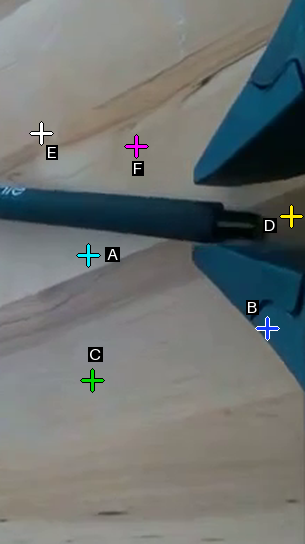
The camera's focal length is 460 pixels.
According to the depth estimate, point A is 0.125 meters from the camera.
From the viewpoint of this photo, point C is 0.124 meters away.
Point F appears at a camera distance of 0.120 meters.
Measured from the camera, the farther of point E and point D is point E.
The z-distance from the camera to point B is 0.069 meters.
